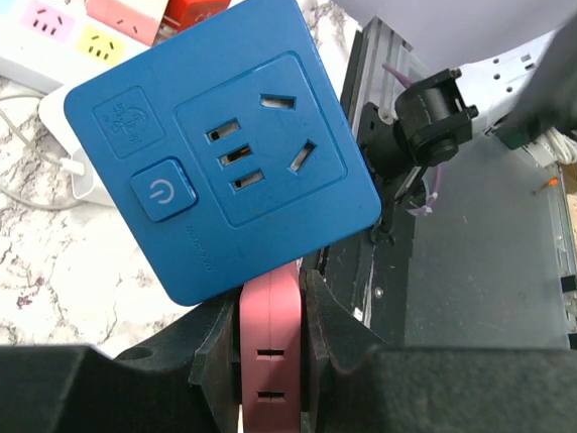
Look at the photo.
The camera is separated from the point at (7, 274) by 10.9 in.
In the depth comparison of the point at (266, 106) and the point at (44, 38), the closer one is the point at (266, 106).
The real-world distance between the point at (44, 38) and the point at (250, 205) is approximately 13.0 in.
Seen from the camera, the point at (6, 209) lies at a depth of 11.5 in.
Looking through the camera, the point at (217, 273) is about 3.9 in away.
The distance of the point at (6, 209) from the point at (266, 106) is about 11.2 in.
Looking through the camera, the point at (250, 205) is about 3.8 in away.
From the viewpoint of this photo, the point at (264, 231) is 3.8 in away.
